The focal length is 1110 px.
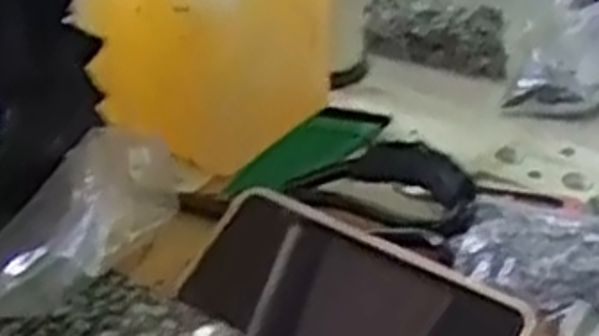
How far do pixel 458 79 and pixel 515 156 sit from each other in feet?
0.474

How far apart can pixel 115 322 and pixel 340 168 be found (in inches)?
6.07

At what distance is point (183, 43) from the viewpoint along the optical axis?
599 mm

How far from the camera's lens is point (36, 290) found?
52.0cm

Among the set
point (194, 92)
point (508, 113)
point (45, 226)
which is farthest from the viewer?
point (508, 113)

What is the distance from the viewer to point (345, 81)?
73.6 cm

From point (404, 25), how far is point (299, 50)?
163mm

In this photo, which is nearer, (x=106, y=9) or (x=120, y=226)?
(x=120, y=226)

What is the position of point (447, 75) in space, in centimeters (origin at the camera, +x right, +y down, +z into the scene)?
(10.4, -6.5, 78.2)

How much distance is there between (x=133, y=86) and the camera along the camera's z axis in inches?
24.77

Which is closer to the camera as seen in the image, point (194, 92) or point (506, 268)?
point (506, 268)

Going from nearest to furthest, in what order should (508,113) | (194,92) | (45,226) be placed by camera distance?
(45,226)
(194,92)
(508,113)

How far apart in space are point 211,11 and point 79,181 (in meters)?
0.125

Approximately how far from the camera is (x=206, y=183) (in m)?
0.630

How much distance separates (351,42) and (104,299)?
271mm

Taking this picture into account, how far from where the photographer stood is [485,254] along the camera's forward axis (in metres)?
0.543

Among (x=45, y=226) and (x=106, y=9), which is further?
(x=106, y=9)

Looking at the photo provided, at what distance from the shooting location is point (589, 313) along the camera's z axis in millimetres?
499

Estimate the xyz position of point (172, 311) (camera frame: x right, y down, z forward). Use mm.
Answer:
(-59, 67, 521)

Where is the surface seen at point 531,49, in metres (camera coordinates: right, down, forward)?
(0.168, -0.086, 0.804)

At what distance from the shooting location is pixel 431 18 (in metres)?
0.799

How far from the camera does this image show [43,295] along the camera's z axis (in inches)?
20.55

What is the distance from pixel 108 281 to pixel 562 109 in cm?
34.1
